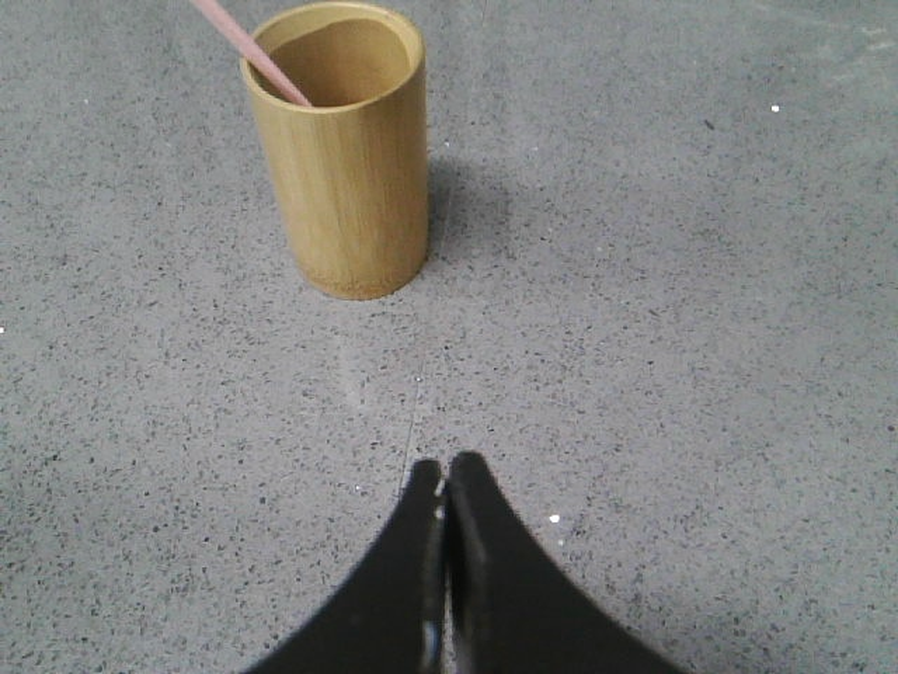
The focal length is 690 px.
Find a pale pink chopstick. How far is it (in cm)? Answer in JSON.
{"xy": [250, 51], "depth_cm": 29.6}
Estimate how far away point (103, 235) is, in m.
0.410
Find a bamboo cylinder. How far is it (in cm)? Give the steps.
Position in the image: (344, 155)
Opposite edges: (266, 151), (426, 148)
Apparent size = √((426 - 266)² + (151 - 148)²) = 160 px
Actual size ≈ 7.5 cm
Depth = focal length × actual size / apparent size = 690 × 7.5 / 160 = 32.3 cm
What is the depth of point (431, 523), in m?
0.090
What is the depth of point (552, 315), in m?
0.381
